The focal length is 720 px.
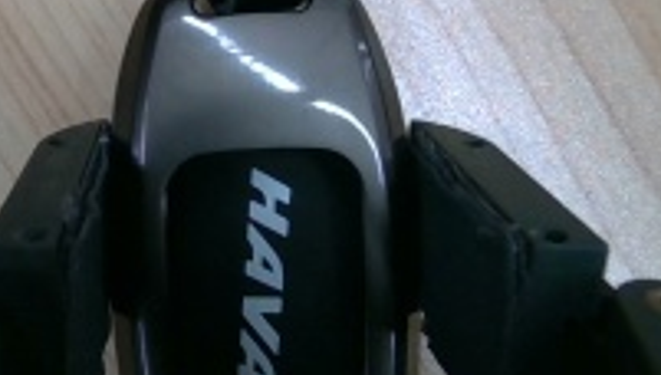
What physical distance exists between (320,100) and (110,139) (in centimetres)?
2.6

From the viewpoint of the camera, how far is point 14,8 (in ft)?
0.337

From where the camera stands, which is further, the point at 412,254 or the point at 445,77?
the point at 445,77

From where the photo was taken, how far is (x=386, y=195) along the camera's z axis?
8.3 cm

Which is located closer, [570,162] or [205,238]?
[205,238]

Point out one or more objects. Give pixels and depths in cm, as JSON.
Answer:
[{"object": "dark glossy car key fob", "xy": [258, 238], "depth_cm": 8.2}]

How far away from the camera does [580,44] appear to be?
0.383 feet

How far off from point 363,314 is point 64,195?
36mm

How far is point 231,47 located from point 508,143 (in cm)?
5.4

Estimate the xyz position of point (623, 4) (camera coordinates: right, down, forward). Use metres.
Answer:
(0.044, -0.028, 0.117)

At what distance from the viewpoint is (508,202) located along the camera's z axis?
0.255 ft

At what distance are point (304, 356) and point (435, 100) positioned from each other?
0.048 m

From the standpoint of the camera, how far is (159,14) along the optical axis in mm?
78

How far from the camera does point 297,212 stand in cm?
8.2

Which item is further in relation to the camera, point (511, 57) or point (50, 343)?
point (511, 57)

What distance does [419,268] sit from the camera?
9.0 cm

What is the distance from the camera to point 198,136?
0.256ft

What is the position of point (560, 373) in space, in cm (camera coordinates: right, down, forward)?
(2.2, 1.8, 7.6)
